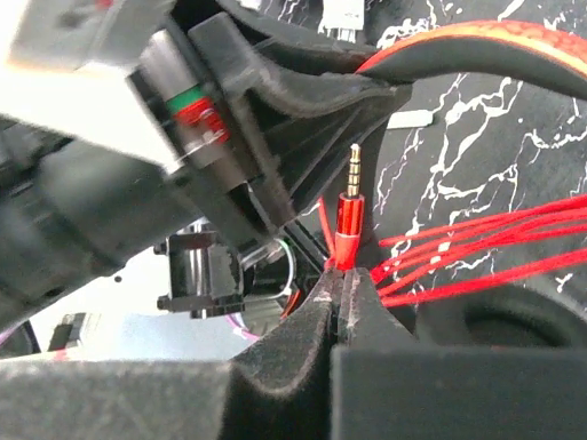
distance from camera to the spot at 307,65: 18.4 cm
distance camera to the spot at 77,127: 10.0 cm
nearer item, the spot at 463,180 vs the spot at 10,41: The spot at 10,41
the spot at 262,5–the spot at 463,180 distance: 34.1 cm
